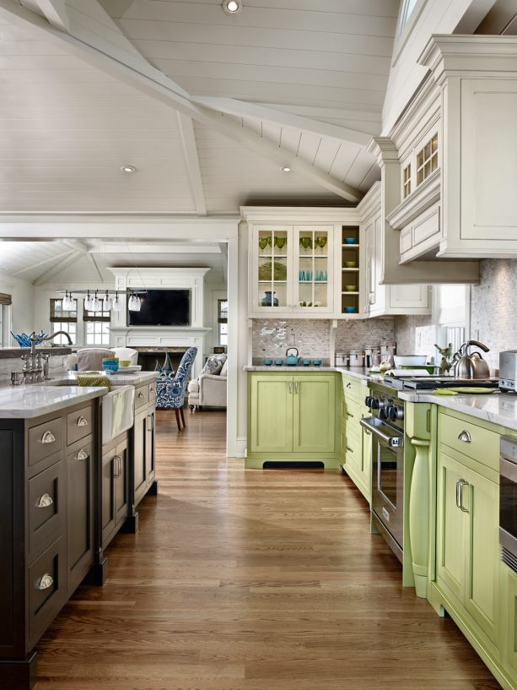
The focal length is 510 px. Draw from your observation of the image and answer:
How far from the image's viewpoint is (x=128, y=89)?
3.21 m

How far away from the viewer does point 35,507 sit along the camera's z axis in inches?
69.0

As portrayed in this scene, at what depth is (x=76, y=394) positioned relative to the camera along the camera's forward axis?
2.17 meters

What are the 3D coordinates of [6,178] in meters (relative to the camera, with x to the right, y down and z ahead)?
(-2.23, -1.47, 4.50)

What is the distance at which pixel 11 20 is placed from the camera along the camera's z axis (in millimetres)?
2502

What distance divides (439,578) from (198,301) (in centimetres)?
903

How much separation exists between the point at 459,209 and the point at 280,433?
2952mm

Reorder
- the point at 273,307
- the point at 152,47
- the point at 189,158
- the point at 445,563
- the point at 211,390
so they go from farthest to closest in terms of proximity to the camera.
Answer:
the point at 211,390 → the point at 273,307 → the point at 189,158 → the point at 152,47 → the point at 445,563

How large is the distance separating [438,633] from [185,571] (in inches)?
47.7

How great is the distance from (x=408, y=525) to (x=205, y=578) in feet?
3.32

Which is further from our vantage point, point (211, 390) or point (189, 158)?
point (211, 390)

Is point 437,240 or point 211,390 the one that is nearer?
point 437,240

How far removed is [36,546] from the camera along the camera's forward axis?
1.75 metres

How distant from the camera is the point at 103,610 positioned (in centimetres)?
218

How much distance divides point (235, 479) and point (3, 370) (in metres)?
2.23

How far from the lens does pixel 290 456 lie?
477 centimetres

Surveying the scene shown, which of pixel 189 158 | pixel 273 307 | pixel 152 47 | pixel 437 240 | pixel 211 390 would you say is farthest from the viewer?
pixel 211 390

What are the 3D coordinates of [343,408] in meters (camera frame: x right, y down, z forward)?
(0.77, 0.57, 4.60)

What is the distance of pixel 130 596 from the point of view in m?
2.30

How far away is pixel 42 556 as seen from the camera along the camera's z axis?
180 cm

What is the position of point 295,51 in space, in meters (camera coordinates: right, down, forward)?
(0.22, -1.72, 2.99)

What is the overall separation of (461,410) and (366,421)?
1.20 meters

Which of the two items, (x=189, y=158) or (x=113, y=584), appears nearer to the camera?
(x=113, y=584)
